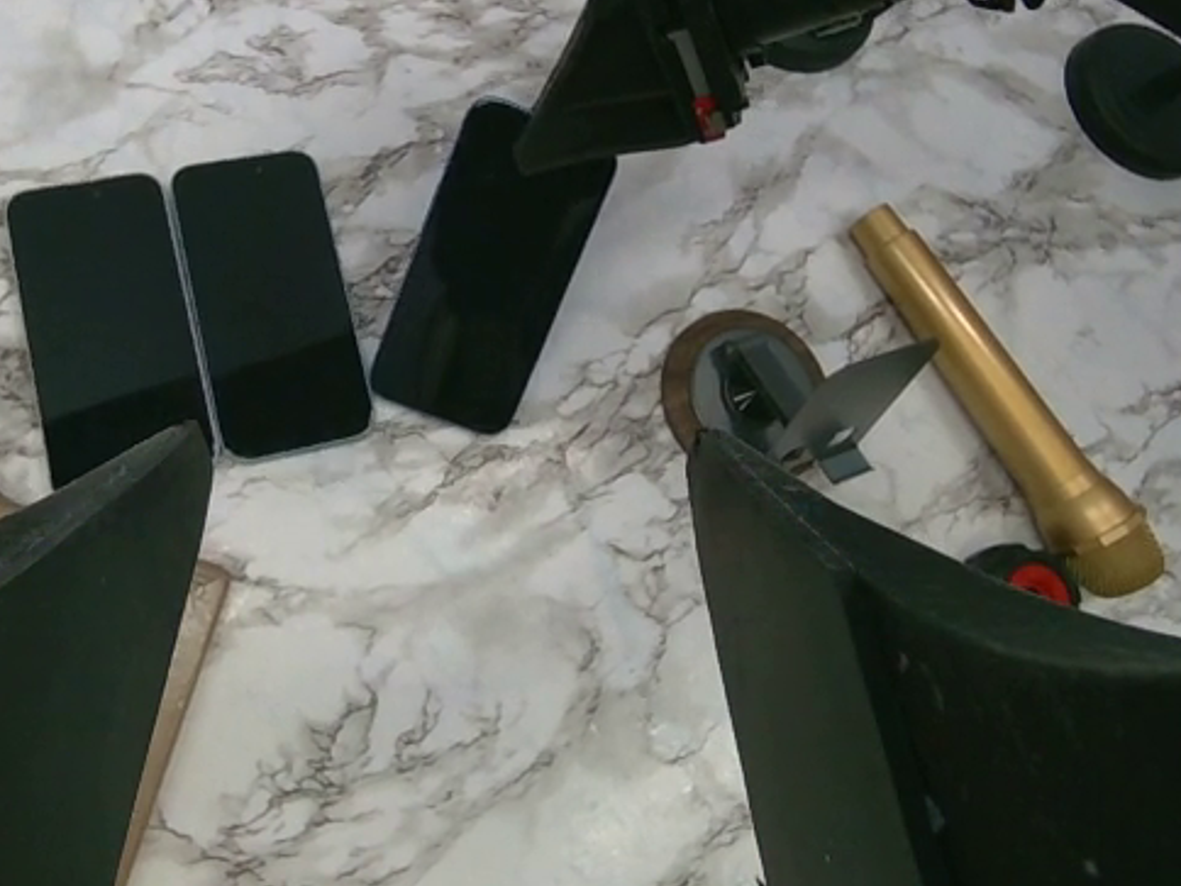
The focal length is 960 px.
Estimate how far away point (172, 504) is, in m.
0.13
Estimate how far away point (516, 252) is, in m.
0.45
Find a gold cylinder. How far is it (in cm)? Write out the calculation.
Location: (1091, 523)
Opposite edges: (851, 230), (1142, 585)
Size in pixels = √((1142 − 851)² + (585 − 230)²) = 459 px
True size ≈ 22.9 cm
Depth = focal length × true size ÷ size in pixels = 960 × 22.9 ÷ 459 = 47.9 cm
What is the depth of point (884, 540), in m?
0.10
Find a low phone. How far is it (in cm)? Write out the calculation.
Location: (108, 335)
Opposite edges: (26, 342), (187, 313)
Size in pixels = √((187 − 26)² + (342 − 313)²) = 164 px
True size ≈ 6.9 cm
Depth = focal length × true size ÷ size in pixels = 960 × 6.9 ÷ 164 = 40.4 cm
